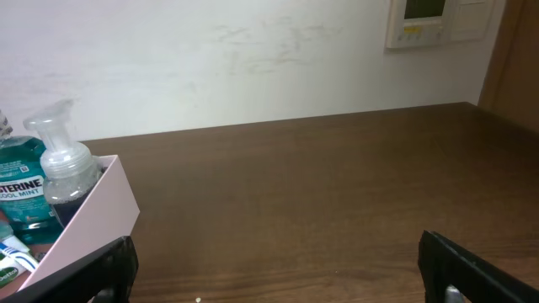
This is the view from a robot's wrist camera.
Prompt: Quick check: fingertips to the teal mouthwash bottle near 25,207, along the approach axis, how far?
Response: It's 17.7 centimeters.

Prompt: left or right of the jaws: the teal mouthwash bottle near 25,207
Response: That's left.

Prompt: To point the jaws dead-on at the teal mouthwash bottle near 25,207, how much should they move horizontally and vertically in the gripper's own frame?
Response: It's 27.3 centimeters left and 11.3 centimeters down.

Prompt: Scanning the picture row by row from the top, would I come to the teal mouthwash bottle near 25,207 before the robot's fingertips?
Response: Yes.

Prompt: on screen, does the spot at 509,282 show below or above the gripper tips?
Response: In the image, the spot at 509,282 is below the gripper tips.

